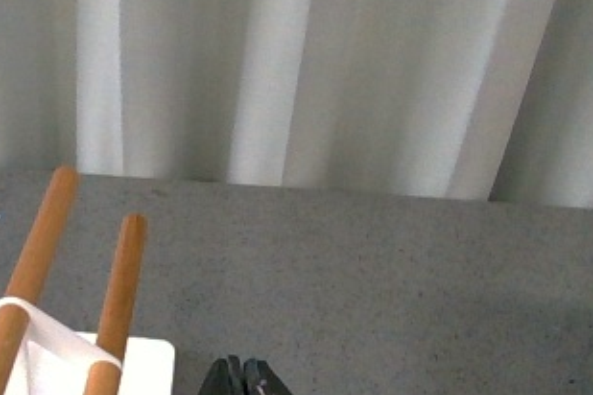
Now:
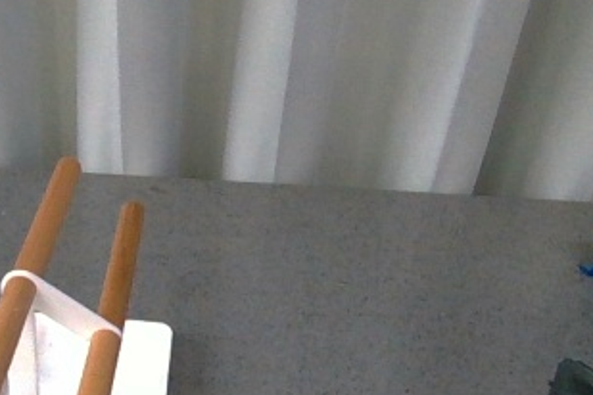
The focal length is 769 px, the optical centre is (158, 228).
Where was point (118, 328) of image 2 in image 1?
[117, 359]
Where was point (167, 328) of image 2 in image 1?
[170, 346]
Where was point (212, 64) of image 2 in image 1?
[218, 62]
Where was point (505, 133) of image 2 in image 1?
[524, 137]
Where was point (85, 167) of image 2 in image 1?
[84, 169]
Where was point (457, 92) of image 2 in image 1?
[476, 95]
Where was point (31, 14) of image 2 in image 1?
[29, 7]
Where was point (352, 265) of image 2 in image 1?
[363, 277]
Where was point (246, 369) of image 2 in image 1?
hidden
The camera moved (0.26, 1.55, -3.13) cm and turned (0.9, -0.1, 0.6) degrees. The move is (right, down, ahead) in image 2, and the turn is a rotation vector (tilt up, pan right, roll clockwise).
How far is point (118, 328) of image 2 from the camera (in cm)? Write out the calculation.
Same point in image 1: (117, 359)
Lens distortion: small
Corrected for the turn = (117, 359) rotated by (-0.9, 0.1, -0.6) degrees = (120, 372)
Shift in y = 372 − 328 = 44 px
Pixels from centre = 372 − 228 = 144 px
Depth = (focal length × move down − pixels from centre × move ahead) / shift = (769 × 1.55 − 144 × (-3.13)) / 44 = (1191.95 − (-450.72)) / 44 = 1642.67 / 44 = 37.3 cm
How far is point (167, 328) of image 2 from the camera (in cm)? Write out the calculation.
Same point in image 1: (170, 346)
Lens distortion: small
Corrected for the turn = (170, 346) rotated by (-0.9, 0.1, -0.6) degrees = (173, 358)
Shift in y = 358 − 328 = 30 px
Pixels from centre = 358 − 228 = 130 px
Depth = (focal length × move down − pixels from centre × move ahead) / shift = (769 × 1.55 − 130 × (-3.13)) / 30 = (1191.95 − (-406.9)) / 30 = 1598.85 / 30 = 53.3 cm
